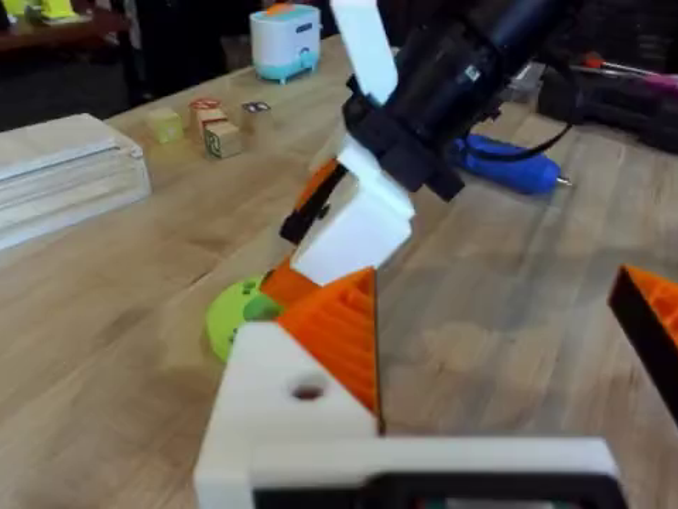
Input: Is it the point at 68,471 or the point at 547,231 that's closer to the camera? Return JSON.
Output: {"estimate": "point at 68,471"}
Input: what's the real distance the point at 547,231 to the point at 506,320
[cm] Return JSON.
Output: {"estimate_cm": 15.3}
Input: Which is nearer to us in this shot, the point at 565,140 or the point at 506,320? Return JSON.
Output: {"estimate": "point at 506,320"}
